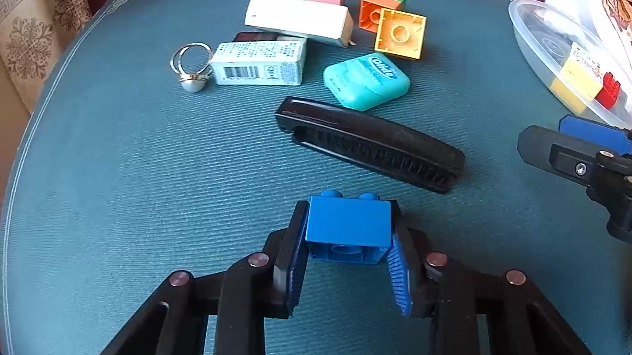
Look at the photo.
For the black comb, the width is 1.1 inches.
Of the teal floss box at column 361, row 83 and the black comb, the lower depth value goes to the black comb.
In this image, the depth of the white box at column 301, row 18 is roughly 7.0 inches.
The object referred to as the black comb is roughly 4.1 inches long.
